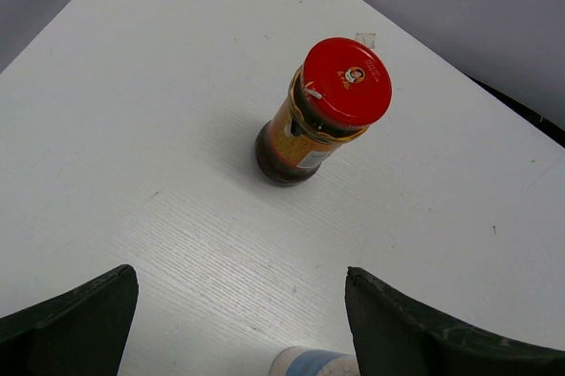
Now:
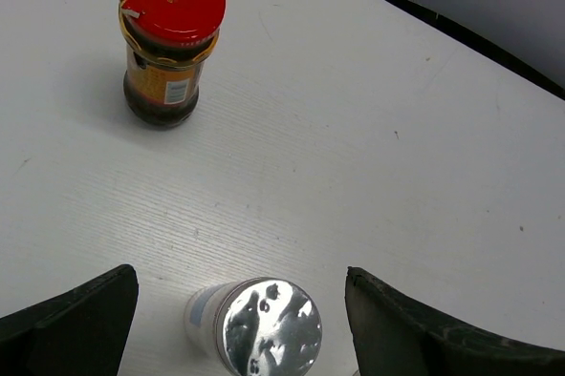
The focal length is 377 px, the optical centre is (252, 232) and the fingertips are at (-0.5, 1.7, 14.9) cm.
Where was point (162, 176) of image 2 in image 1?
[273, 230]
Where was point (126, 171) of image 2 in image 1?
[242, 219]
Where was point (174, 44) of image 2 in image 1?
[340, 125]
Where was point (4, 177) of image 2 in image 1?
[135, 204]
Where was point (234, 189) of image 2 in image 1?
[336, 255]
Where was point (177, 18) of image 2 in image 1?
[349, 104]
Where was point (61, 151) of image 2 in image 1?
[189, 190]
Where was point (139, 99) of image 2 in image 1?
[272, 158]
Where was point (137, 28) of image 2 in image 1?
[311, 104]
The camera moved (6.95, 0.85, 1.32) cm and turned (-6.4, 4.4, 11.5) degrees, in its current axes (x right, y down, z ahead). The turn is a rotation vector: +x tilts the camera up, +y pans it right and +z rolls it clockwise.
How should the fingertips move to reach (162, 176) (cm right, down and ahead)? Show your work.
In image 1: (273, 230)
Lens distortion: small
Without the rotation = (273, 230) rotated by (6.4, -4.4, -11.5) degrees = (239, 187)
Disparity in x = 239 - 162 = 77 px
Pixels from centre = 239 - 252 = -13 px
Depth = (focal length × move right - pixels from centre × move ahead) / disparity = (377 × 6.95 - (-13) × 1.32) / 77 = (2620.15 - (-17.16)) / 77 = 2637.31 / 77 = 34.3 cm
Right of the camera = (x - centre x) × depth / focal length = (162 - 252) × 34.3 / 377 = -8.2 cm
Down from the camera = (y - centre y) × depth / focal length = (176 - 232) × 34.3 / 377 = -5.1 cm
From the fingertips = (right, down, depth) - fingertips = (-8.2, -5.1, 34.3) - (-0.5, 1.7, 14.9) = (-7.7, -6.8, 19.4) cm
Would the fingertips close on that exact spot? no
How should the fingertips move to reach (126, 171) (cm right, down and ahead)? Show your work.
In image 1: (242, 219)
Lens distortion: small
Without the rotation = (242, 219) rotated by (6.4, -4.4, -11.5) degrees = (206, 182)
Disparity in x = 206 - 126 = 80 px
Pixels from centre = 206 - 252 = -46 px
Depth = (focal length × move right - pixels from centre × move ahead) / disparity = (377 × 6.95 - (-46) × 1.32) / 80 = (2620.15 - (-60.72)) / 80 = 2680.87 / 80 = 33.5 cm
Right of the camera = (x - centre x) × depth / focal length = (126 - 252) × 33.5 / 377 = -11.2 cm
Down from the camera = (y - centre y) × depth / focal length = (171 - 232) × 33.5 / 377 = -5.4 cm
From the fingertips = (right, down, depth) - fingertips = (-11.2, -5.4, 33.5) - (-0.5, 1.7, 14.9) = (-10.7, -7.1, 18.6) cm
Would the fingertips close on that exact spot? no
